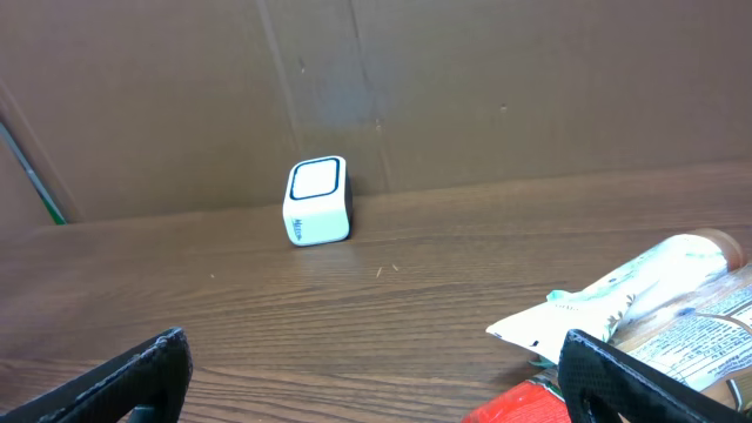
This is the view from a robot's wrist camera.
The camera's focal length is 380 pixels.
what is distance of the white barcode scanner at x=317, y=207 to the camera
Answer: Around 20 inches.
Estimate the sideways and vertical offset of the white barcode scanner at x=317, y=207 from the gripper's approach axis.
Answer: The gripper should go 3 inches left and 6 inches down.
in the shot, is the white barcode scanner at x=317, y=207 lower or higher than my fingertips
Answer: In the shot, the white barcode scanner at x=317, y=207 appears higher than the fingertips.
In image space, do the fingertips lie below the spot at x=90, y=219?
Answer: Yes.
